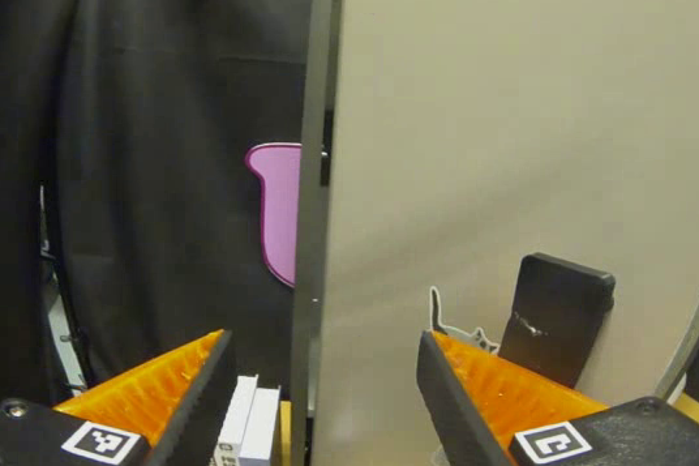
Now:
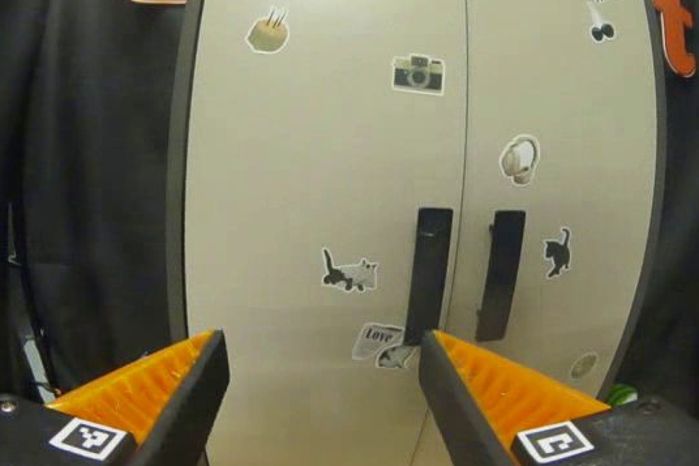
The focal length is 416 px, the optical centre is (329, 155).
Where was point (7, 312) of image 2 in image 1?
[39, 310]
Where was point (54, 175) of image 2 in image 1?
[94, 155]
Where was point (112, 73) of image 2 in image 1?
[162, 39]
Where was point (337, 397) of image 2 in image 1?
hidden
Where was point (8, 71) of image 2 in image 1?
[41, 35]
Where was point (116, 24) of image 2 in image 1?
out of view
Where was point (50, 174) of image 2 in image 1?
[89, 154]
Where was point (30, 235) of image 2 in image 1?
[66, 224]
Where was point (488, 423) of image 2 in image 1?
on the gripper
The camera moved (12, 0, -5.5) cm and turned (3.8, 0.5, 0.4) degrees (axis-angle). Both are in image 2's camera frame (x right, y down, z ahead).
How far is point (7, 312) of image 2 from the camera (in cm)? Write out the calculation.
Match in image 1: (39, 310)
Lens distortion: too large to triangulate
Estimated depth ≈ 53.8 cm
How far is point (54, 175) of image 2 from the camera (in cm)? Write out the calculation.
Match in image 1: (94, 155)
Lens distortion: too large to triangulate
Estimated depth ≈ 63.3 cm
